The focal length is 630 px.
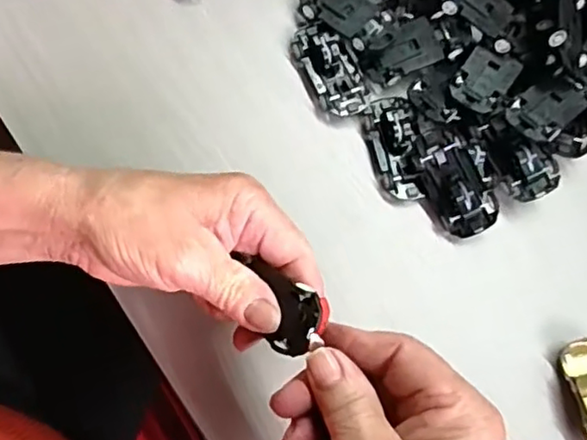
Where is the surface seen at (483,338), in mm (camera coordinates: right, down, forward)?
(106, 68, 364)

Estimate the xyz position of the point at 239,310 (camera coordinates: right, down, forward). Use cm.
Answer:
(-2.4, 4.0, 27.6)

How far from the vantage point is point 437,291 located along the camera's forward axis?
37.1cm

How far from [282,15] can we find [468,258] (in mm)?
191

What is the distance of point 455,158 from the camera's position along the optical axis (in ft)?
1.241

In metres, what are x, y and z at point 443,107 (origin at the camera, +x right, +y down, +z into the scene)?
(0.087, -0.065, 0.386)

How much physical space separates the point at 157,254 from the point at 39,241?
0.211 ft

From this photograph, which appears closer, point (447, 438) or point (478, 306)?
point (447, 438)

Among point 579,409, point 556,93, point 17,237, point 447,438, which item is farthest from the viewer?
point 556,93

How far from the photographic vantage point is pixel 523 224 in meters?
0.384

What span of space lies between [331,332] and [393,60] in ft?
0.652

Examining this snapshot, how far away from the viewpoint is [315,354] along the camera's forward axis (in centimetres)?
25.6

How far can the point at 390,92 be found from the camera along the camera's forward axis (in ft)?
1.308

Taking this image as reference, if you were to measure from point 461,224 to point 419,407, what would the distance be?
160mm

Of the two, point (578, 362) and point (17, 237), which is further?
point (578, 362)

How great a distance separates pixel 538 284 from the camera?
1.236 ft

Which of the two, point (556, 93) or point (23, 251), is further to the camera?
point (556, 93)

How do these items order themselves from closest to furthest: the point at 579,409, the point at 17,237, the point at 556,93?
the point at 17,237 → the point at 579,409 → the point at 556,93

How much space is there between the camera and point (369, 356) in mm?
259

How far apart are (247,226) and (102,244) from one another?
0.211 ft

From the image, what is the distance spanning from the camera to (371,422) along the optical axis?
0.783 feet

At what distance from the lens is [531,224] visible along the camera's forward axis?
385mm

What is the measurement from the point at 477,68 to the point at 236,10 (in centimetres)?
15.2
